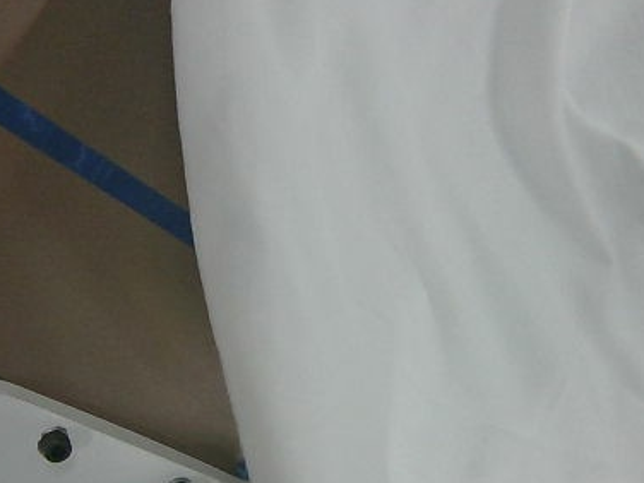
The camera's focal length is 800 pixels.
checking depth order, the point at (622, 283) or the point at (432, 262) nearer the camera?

The point at (432, 262), by the look of it.

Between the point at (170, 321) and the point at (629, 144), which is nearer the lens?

The point at (170, 321) sits closer.

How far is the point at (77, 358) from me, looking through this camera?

It's about 0.285 m away.

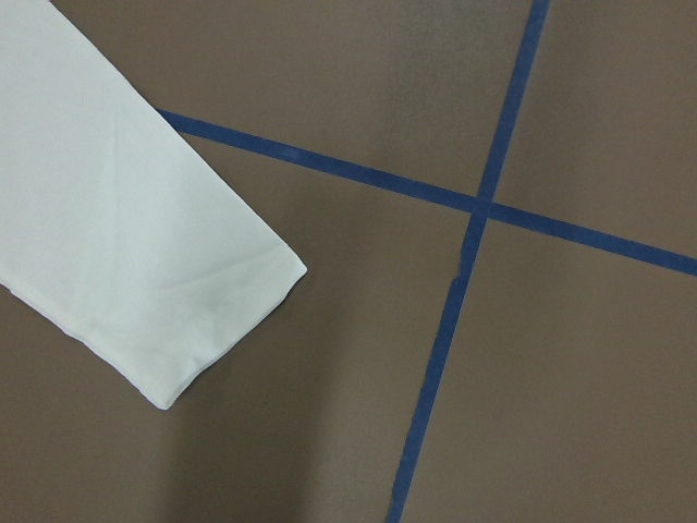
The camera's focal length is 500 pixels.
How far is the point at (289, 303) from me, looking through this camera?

It's about 0.309 m away.

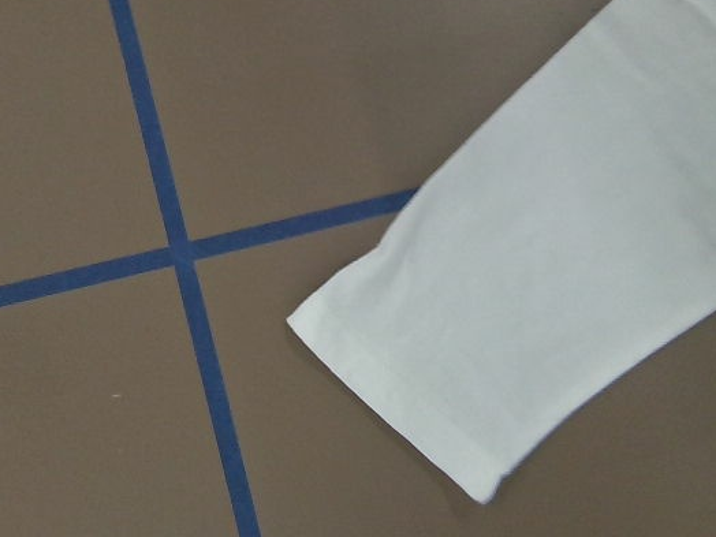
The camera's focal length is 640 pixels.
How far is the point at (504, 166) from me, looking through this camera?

It's about 0.340 m away.

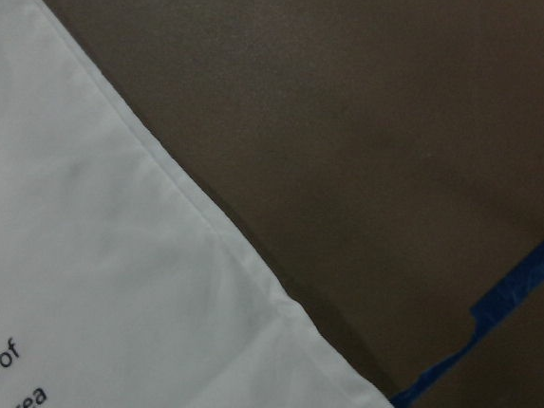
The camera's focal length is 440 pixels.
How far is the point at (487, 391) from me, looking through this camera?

It's about 0.149 m away.

